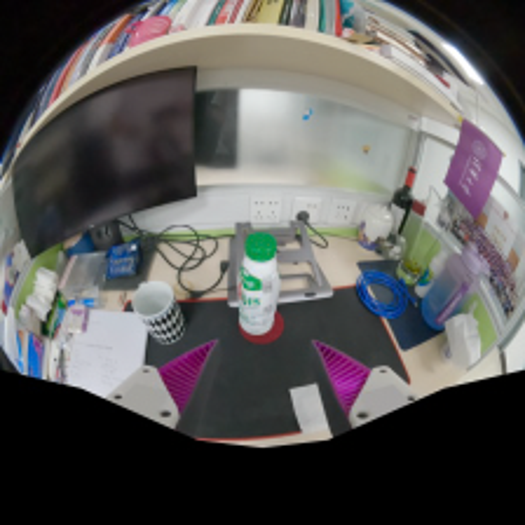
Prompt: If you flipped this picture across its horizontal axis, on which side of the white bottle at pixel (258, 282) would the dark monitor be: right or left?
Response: Left.

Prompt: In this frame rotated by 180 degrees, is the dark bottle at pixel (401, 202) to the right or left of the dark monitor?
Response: Left.

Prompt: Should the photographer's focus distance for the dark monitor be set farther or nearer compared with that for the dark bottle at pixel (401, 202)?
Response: Nearer.

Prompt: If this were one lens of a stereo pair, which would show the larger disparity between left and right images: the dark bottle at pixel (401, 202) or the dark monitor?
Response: The dark monitor.

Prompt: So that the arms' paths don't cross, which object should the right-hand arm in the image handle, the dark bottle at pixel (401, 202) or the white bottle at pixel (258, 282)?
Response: The dark bottle.

